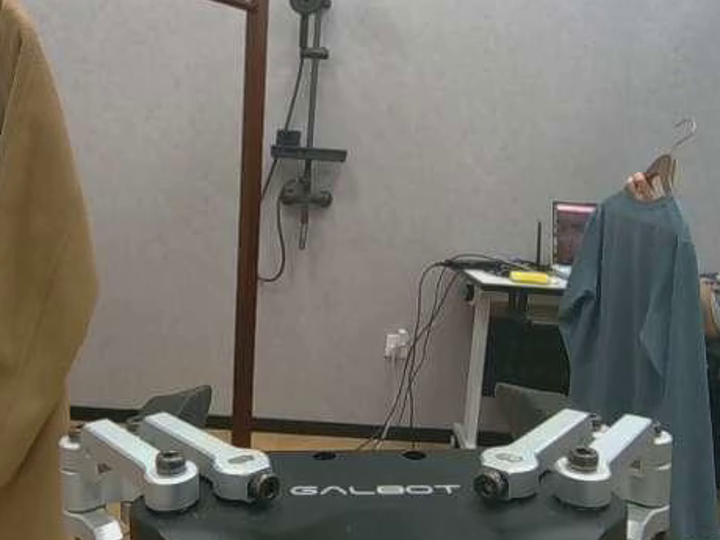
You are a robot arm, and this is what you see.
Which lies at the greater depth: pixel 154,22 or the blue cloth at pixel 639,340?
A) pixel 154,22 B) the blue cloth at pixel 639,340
A) pixel 154,22
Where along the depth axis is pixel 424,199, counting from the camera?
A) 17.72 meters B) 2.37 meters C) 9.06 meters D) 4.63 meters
B) 2.37 meters
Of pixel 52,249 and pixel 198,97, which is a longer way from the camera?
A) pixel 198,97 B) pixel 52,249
A) pixel 198,97
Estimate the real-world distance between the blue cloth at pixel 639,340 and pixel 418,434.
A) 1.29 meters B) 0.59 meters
A) 1.29 meters
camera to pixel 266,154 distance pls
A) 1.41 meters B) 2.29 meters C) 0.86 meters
B) 2.29 meters
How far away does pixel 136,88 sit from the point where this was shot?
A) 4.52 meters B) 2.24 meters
B) 2.24 meters
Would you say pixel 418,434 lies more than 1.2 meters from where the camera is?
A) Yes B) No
A) Yes
